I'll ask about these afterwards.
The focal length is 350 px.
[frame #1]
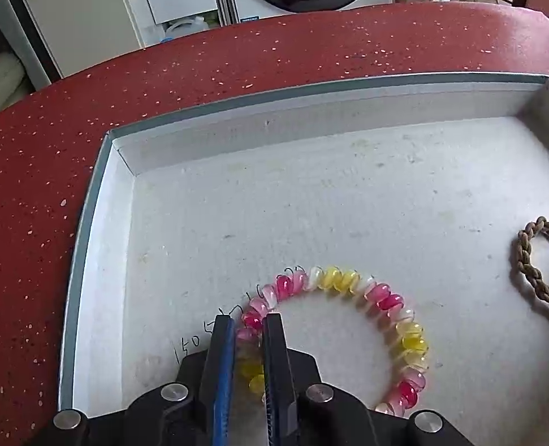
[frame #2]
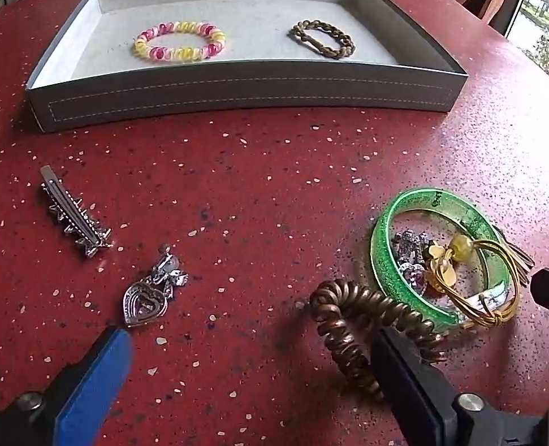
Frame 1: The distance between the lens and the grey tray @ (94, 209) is 13.9 centimetres.
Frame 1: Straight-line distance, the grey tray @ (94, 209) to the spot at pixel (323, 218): 10.4 centimetres.
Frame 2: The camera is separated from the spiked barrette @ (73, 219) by 14.2 centimetres.
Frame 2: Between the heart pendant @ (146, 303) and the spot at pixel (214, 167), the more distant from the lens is the spot at pixel (214, 167).
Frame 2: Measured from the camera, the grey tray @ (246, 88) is 19.1 centimetres away.
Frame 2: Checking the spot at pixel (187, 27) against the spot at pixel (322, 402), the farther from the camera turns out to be the spot at pixel (187, 27).
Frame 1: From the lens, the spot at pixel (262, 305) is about 13.2 centimetres away.
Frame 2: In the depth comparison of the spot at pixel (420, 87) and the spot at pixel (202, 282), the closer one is the spot at pixel (202, 282).
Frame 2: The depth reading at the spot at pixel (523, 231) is 17.8 centimetres.
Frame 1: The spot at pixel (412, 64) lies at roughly 24.1 centimetres from the camera.
